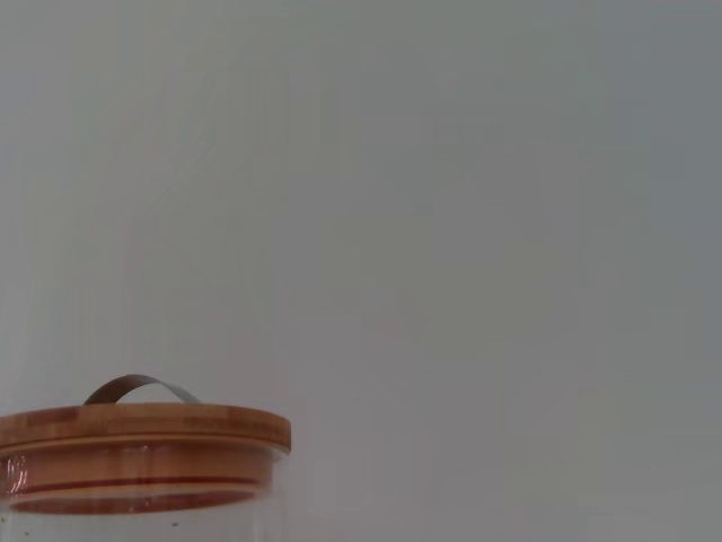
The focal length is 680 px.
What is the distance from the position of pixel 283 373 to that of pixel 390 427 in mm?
77

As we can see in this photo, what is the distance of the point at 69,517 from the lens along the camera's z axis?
315mm

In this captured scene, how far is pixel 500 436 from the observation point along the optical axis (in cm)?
42.0

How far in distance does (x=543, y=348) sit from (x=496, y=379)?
0.114 feet

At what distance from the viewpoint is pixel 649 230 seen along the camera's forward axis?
430 millimetres

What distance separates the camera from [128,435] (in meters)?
0.29

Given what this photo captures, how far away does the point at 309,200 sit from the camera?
457mm

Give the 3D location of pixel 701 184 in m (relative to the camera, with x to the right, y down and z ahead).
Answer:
(0.207, -0.055, 0.430)

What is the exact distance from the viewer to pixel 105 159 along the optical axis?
1.563ft

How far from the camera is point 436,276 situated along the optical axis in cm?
44.0

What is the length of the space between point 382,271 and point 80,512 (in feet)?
0.73

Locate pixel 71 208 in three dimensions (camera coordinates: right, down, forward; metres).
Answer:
(-0.205, -0.045, 0.474)

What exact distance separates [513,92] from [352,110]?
107 mm

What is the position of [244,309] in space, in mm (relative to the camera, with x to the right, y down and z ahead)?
(-82, 24, 451)

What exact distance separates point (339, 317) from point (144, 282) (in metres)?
0.13

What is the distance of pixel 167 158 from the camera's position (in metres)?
0.47

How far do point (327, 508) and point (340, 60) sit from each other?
0.29m

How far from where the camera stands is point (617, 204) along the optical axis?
43.4 centimetres
